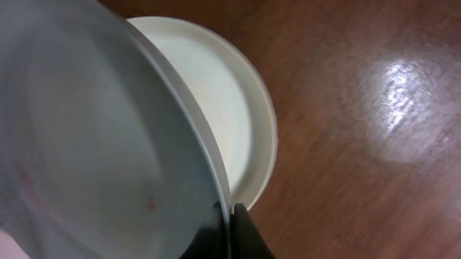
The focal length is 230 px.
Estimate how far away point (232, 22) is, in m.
0.189
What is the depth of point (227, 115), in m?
0.202
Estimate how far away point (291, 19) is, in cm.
18.8
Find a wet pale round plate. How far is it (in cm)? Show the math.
Location: (217, 71)
Endpoints: (177, 19), (268, 178)
Apparent span = sqrt((268 - 177)^2 + (178 - 19)^2) = 183 px
Physical span: about 14.9 cm
Depth = focal length * physical span / apparent span = 230 * 14.9 / 183 = 18.7 cm
